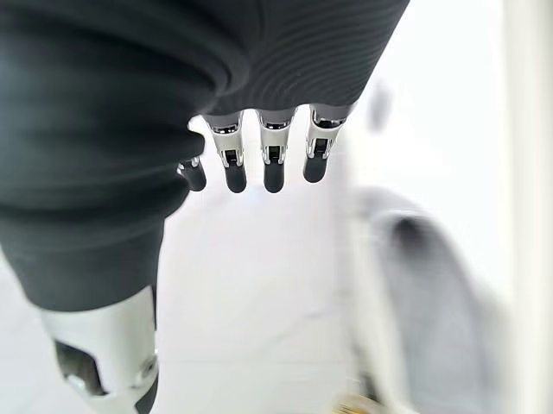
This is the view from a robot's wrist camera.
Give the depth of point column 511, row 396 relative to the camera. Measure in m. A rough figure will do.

0.23 m

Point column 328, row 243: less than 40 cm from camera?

no

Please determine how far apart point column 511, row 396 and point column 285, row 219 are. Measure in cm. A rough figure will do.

57 cm

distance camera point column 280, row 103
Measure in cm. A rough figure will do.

9 cm

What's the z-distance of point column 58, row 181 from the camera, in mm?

49 mm

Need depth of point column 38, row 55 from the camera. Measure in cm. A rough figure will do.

4 cm

